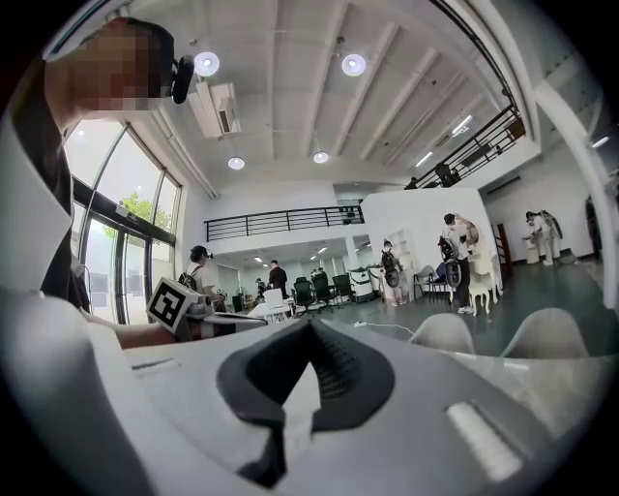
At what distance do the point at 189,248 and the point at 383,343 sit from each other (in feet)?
16.808

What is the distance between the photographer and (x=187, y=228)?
11.859ft

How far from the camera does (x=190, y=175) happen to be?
11.854 ft

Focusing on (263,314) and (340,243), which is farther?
(340,243)

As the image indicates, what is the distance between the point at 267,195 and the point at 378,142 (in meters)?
5.142

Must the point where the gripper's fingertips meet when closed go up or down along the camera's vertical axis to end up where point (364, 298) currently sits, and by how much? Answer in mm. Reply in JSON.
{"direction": "down", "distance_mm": 1573}

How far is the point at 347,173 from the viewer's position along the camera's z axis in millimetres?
6030

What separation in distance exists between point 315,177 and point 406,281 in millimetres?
5023

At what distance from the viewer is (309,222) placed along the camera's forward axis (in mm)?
5362

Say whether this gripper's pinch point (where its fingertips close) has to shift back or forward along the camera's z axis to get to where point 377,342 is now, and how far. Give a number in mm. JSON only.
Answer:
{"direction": "back", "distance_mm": 39}

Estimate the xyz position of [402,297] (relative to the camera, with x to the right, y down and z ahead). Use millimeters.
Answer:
(2475, 1382, 3454)

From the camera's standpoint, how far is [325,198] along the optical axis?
570.1 cm

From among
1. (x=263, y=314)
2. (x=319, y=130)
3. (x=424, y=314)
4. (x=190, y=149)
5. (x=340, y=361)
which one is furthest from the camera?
(x=319, y=130)

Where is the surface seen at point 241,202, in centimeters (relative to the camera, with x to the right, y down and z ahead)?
(-262.8, -164.7, 507.7)

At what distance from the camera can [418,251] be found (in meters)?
3.362

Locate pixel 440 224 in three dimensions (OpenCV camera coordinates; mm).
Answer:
(2997, -520, 2714)

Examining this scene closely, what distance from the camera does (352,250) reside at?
209.29 inches

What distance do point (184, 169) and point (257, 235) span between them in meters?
3.243

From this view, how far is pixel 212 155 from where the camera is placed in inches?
160.41

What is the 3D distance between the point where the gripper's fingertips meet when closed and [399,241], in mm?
4562

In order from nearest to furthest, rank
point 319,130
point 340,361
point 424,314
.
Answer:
point 340,361 → point 424,314 → point 319,130

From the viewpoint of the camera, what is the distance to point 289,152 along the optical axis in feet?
17.336

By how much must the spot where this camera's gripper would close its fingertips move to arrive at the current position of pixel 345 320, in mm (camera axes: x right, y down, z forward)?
(813, 1656, 3039)

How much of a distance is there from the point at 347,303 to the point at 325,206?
367.6 centimetres

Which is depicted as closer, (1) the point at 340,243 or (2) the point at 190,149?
(2) the point at 190,149

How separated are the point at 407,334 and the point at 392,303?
5.988 feet
